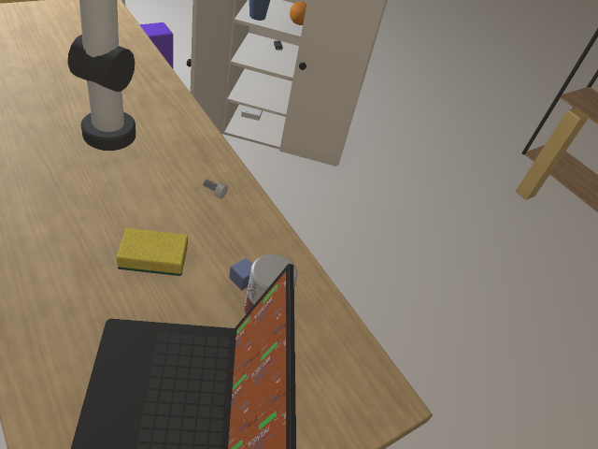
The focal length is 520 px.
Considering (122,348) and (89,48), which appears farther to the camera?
(89,48)

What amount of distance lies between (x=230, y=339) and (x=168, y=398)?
13.2 cm

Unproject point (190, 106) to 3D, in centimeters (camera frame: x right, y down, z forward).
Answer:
(-26.2, -28.5, 126.4)

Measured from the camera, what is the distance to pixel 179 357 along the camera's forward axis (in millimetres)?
798

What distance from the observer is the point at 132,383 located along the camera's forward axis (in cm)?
75.8

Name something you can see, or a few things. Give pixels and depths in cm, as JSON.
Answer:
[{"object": "cube", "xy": [241, 273], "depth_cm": 90.1}, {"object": "sponge", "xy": [152, 252], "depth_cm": 90.3}, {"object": "bolt", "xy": [217, 188], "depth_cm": 104.6}]

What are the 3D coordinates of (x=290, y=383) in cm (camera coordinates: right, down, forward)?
(-1.0, 18.5, 61.1)

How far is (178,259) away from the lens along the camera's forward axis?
901 mm

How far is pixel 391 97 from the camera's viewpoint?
2677 mm

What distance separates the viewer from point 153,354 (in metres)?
0.80

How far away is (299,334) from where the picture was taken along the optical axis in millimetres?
879

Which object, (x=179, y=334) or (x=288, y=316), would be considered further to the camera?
(x=179, y=334)

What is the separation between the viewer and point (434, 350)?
1.67m

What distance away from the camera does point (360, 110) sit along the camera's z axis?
254.3 cm

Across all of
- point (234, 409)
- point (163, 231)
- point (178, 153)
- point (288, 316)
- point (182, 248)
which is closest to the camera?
point (288, 316)

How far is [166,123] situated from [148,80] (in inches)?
7.07

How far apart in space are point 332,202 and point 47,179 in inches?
47.58

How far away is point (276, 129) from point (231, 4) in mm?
612
